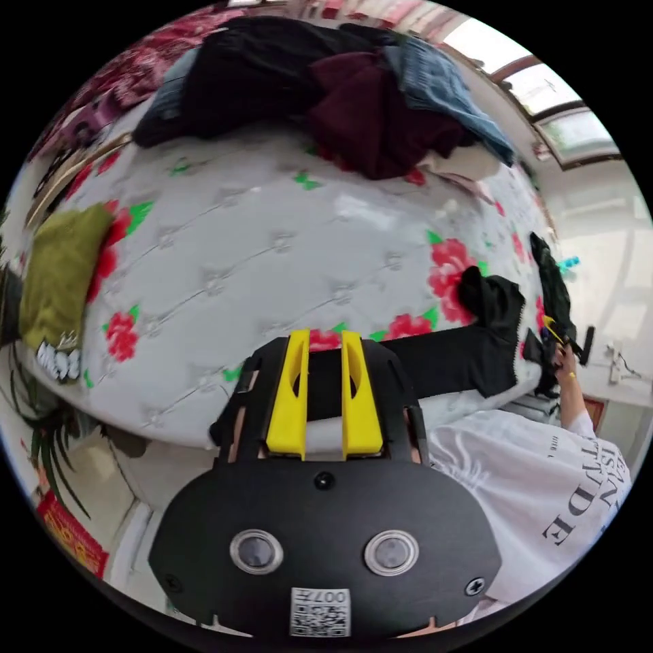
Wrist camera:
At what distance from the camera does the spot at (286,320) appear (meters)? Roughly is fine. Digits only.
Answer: 0.27
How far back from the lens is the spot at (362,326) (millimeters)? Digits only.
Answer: 303
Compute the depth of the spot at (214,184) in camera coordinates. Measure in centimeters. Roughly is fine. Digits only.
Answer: 23
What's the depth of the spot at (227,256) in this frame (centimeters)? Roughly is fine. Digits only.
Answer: 24
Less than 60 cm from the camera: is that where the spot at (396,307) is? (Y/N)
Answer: Y
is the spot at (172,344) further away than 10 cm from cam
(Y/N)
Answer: Y
